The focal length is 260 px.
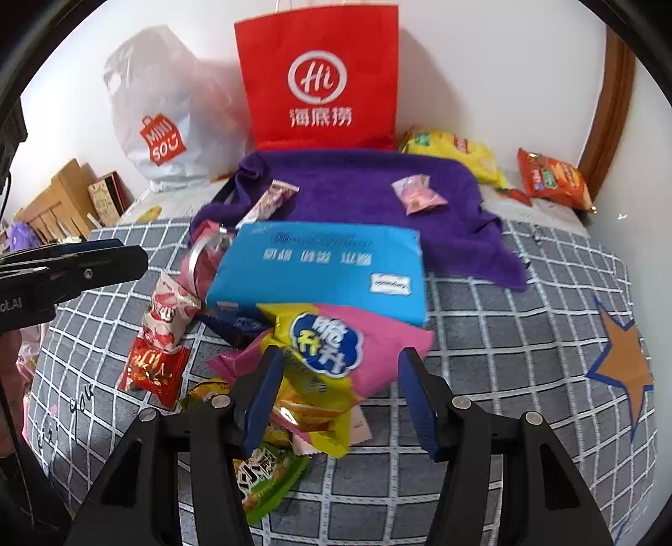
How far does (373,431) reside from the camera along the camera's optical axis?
16.1 cm

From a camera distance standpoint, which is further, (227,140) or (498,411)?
(227,140)

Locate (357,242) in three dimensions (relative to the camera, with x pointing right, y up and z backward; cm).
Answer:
(1.2, 3.3, -19.0)

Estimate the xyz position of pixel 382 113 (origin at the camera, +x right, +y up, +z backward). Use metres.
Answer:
(0.058, 0.246, -0.306)

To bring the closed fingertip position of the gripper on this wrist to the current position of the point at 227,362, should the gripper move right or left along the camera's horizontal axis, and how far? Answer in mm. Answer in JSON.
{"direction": "left", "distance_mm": 70}

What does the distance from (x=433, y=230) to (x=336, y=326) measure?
0.646 ft

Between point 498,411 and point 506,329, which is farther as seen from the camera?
point 506,329

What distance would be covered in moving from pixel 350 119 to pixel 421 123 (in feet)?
0.559

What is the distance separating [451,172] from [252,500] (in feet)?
1.388

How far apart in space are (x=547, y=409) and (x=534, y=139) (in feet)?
1.666

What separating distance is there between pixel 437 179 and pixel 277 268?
0.286 metres

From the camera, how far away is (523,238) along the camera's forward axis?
0.271 meters

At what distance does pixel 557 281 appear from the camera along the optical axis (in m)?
0.232

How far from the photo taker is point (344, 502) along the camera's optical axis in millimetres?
124

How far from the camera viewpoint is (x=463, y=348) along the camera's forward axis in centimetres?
19.6

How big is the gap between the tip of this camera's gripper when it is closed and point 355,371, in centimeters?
1.2

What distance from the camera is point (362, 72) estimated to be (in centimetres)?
25.9

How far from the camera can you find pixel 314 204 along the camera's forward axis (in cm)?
31.8

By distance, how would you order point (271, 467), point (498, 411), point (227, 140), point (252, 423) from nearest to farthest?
1. point (252, 423)
2. point (271, 467)
3. point (498, 411)
4. point (227, 140)

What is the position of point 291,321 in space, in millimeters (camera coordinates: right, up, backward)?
(-25, -17, -128)

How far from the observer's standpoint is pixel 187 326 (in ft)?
0.703

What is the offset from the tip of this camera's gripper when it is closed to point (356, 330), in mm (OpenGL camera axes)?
(7, 14, 0)

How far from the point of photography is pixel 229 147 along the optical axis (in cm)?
36.3

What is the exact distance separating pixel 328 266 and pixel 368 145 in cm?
27.0

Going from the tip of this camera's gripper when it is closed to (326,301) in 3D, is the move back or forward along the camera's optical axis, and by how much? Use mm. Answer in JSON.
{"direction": "forward", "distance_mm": 34}

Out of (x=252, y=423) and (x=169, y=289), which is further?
(x=169, y=289)

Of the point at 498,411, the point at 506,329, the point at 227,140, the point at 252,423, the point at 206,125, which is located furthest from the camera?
the point at 227,140
